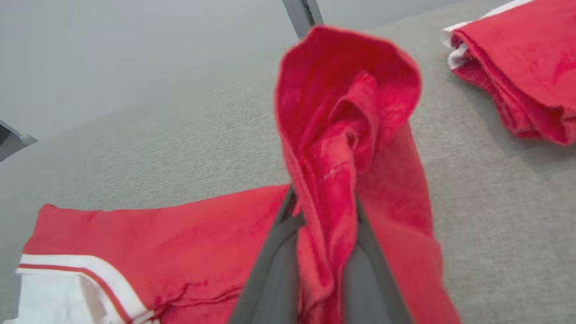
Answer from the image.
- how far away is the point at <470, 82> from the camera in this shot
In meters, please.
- ~0.194 m
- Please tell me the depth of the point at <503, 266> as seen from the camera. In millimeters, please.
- ~130 mm
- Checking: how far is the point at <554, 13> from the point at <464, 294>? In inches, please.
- ~7.2 in
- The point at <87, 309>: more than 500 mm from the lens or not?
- no
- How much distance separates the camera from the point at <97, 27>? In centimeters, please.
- ~68.4 cm
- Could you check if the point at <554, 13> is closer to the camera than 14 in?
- yes
